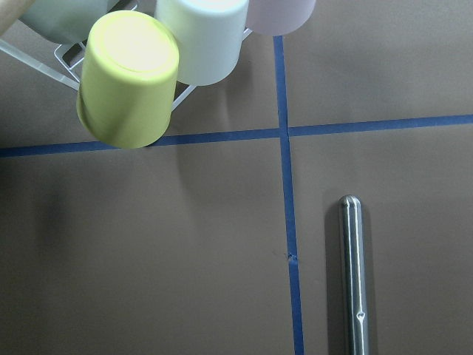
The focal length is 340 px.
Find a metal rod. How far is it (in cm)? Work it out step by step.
Pixel: (350, 205)
Edges: (345, 275), (364, 274)
Apparent size = sqrt((364 - 345)^2 + (275 - 274)^2) = 19 px
Physical size: about 1.9 cm
Distance = focal length * physical size / apparent size = 340 * 1.9 / 19 = 34.0 cm
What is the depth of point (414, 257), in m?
0.36
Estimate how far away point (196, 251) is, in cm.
36.6
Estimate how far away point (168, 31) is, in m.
0.23
